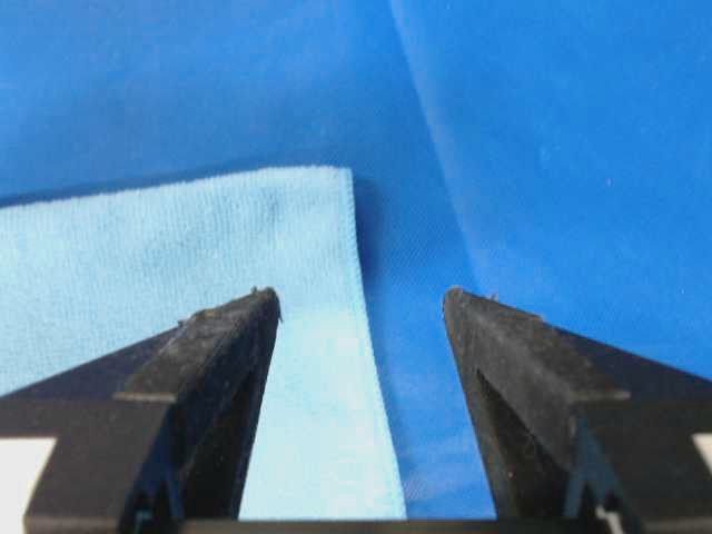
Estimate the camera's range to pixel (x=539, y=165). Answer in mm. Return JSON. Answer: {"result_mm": 275}
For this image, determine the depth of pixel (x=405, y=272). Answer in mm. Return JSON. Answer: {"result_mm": 259}
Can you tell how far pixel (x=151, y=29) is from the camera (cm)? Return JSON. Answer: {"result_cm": 25.6}
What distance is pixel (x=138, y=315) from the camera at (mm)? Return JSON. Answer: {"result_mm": 237}
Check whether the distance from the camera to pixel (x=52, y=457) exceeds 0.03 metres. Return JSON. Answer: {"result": true}
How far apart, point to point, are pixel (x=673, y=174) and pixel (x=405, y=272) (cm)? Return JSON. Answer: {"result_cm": 11.6}
